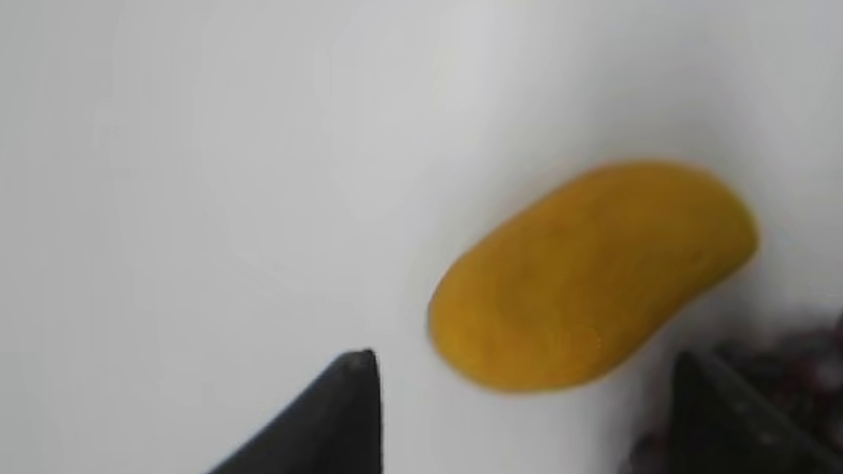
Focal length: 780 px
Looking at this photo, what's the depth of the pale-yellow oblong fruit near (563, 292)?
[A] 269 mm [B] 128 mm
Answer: A
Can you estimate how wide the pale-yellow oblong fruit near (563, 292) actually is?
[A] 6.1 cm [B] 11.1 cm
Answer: A
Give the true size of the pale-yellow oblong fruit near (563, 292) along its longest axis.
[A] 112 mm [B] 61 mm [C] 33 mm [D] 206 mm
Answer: A
